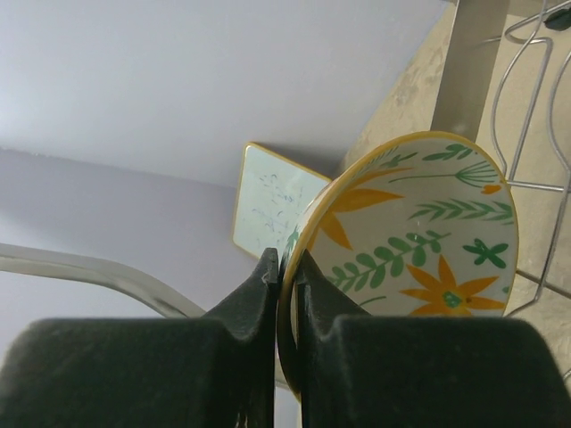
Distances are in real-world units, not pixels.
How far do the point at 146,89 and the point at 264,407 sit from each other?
627 mm

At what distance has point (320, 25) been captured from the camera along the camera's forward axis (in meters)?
0.418

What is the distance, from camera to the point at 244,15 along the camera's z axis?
423mm

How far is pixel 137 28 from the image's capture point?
0.468 m

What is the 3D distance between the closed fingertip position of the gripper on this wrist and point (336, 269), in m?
0.027

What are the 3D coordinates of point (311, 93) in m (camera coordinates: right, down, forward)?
(0.032, -0.195, 0.543)

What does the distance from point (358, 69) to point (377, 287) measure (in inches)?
15.43

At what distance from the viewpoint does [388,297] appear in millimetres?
173

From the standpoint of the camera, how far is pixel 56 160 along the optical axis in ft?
2.942

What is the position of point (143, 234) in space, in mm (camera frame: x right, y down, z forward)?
(-372, 38, 877)

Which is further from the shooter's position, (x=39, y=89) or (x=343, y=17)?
(x=39, y=89)

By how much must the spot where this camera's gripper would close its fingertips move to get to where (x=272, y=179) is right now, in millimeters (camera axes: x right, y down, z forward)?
(-39, -98, 588)

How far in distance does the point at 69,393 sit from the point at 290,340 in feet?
0.271

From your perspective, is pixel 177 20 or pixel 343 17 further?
pixel 177 20

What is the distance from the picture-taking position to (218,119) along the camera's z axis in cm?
65.1

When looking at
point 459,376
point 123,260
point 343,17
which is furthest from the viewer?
point 123,260

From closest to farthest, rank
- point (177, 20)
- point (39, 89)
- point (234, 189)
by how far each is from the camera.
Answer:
point (177, 20), point (39, 89), point (234, 189)

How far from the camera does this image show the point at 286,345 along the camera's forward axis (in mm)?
107

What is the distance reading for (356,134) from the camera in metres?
0.627

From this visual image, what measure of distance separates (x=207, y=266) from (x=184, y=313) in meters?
0.685

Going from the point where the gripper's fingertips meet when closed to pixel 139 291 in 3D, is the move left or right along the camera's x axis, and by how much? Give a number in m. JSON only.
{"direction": "left", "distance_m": 0.088}

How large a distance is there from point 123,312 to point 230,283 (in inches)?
9.97

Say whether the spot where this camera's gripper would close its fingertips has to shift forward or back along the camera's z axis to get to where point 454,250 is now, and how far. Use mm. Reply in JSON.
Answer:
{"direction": "forward", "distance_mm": 23}

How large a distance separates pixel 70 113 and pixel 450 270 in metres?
0.764

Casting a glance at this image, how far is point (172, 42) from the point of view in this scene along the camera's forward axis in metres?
0.482

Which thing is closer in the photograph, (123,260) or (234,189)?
(123,260)

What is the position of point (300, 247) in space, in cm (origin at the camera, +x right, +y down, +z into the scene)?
(0.3, 0.9, 11.2)
